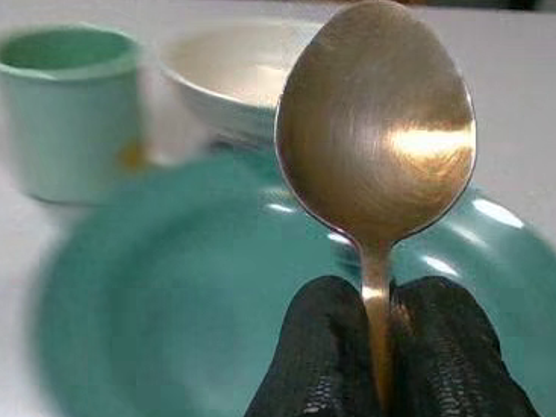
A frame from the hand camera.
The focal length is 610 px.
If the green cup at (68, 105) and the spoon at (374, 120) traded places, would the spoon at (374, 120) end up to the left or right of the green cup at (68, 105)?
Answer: Left
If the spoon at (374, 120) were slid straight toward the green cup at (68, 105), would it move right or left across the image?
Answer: Left
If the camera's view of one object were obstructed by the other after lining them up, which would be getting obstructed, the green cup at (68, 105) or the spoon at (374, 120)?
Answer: The green cup
